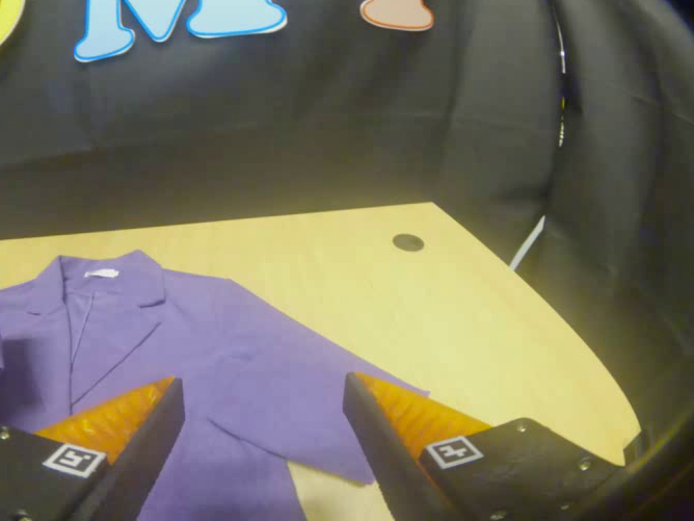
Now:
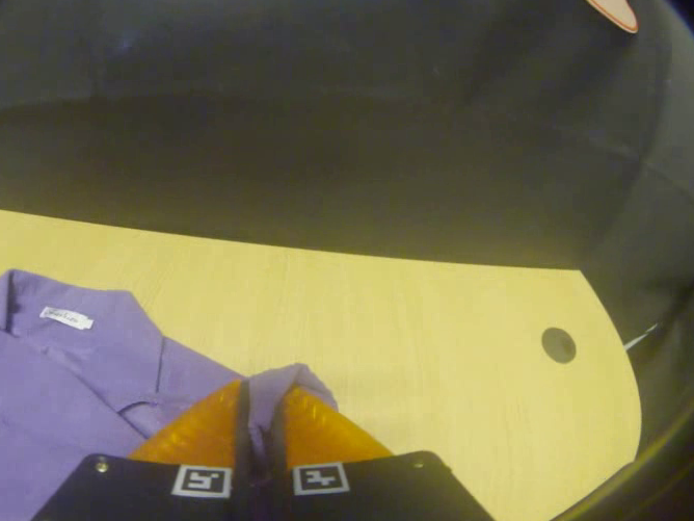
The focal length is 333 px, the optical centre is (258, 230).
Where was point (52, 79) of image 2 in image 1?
[62, 139]
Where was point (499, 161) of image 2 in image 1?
[328, 147]
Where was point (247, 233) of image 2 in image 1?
[196, 217]
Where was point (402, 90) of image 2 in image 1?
[261, 122]
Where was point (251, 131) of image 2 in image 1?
[188, 157]
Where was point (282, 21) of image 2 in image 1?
[194, 97]
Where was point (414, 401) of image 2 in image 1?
[305, 272]
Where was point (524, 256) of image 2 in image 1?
[374, 200]
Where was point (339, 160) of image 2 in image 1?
[237, 165]
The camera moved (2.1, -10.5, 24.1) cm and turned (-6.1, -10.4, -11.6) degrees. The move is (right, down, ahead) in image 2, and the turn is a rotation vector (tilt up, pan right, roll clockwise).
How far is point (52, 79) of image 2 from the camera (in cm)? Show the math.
In image 1: (62, 139)
Lens distortion: too large to triangulate
Depth by eye ≈ 27.9 cm
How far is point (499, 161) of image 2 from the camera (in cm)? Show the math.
In image 1: (328, 147)
Lens distortion: too large to triangulate
Depth by eye ≈ 25.1 cm
